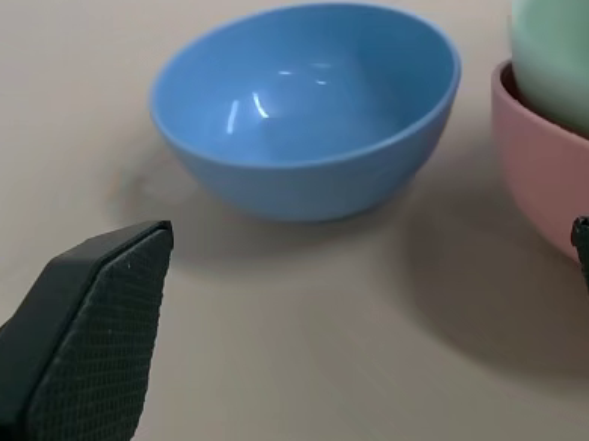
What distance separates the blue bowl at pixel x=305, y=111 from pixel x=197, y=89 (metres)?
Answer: about 0.05 m
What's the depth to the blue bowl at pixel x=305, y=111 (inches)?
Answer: about 11 in
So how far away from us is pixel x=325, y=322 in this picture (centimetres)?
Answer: about 21 cm
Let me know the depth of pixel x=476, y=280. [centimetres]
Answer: about 22 cm
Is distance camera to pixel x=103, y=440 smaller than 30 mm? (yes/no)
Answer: no
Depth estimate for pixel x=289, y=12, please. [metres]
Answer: about 0.29 m
